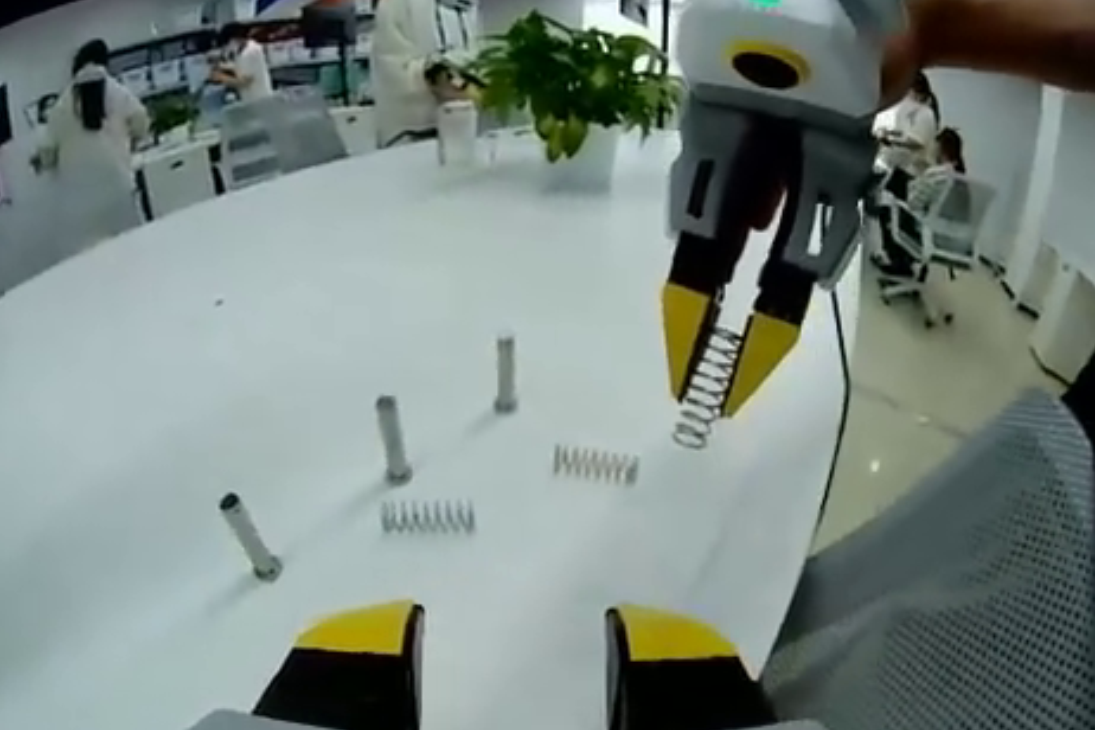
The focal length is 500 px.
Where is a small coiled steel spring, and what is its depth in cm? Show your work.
Position in the image: (406, 517)
Edges: (382, 516), (475, 516)
Apparent span = 475 - 382 = 93 px
Real span ≈ 5.3 cm
Distance = focal length · real span / apparent span = 500 · 5.3 / 93 = 28.5 cm
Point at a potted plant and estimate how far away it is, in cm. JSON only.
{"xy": [591, 86], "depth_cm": 71.4}
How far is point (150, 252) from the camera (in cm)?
65.6
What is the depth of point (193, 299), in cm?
49.9
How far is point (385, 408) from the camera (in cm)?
26.2
